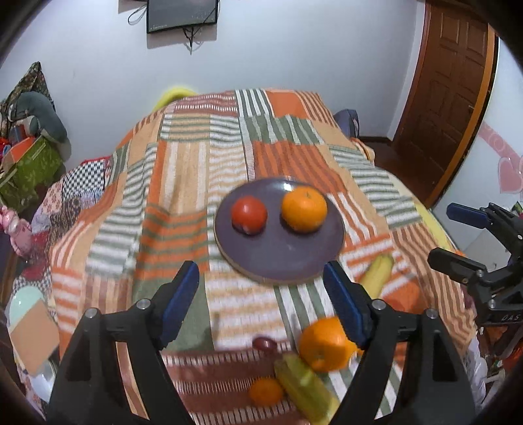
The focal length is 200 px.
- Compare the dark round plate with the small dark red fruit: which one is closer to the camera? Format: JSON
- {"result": "small dark red fruit"}
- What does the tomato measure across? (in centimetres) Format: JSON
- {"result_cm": 5.0}
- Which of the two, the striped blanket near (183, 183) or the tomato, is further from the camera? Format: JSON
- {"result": "striped blanket"}
